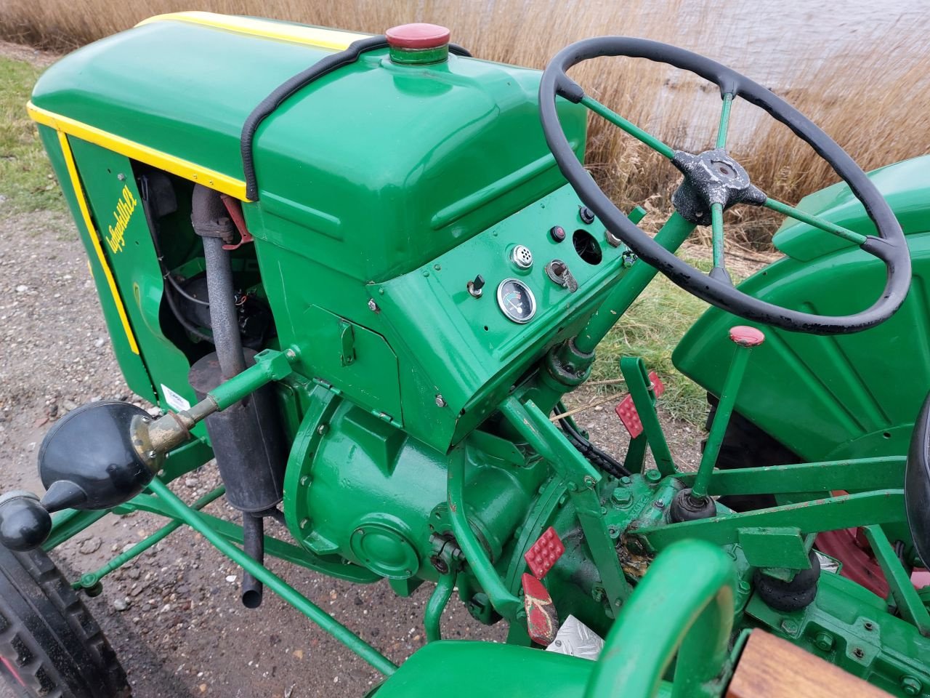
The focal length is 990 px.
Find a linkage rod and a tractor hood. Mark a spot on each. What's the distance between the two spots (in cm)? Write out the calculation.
Linkage rod: pixel (273, 582), depth ≈ 167.5 cm
Tractor hood: pixel (320, 139), depth ≈ 139.1 cm
Offset in the image plane ≈ 70.0 cm
Depth offset = 167.5 − 139.1 = 28.4 cm
Distance = √(offset in the image plane² + depth offset²) = √(70.0² + 28.4²) = 75.5 cm
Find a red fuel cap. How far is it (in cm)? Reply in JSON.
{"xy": [418, 36], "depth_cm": 148.1}
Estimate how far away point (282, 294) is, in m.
1.545
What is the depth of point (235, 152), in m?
1.453
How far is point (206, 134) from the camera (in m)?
1.476
